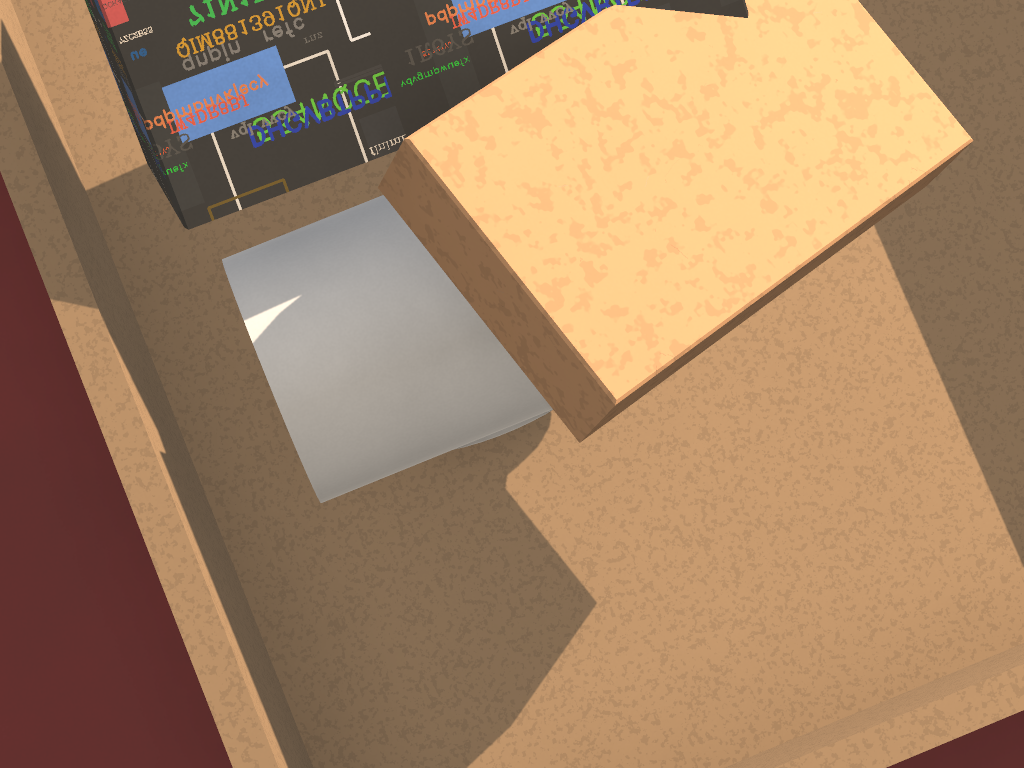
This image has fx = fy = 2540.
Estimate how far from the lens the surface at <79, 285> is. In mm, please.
643 millimeters.
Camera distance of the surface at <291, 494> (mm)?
753 millimeters.
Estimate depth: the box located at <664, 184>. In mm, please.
629 millimeters.
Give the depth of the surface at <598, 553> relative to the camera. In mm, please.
751 millimeters.
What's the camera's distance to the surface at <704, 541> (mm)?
752 millimeters.
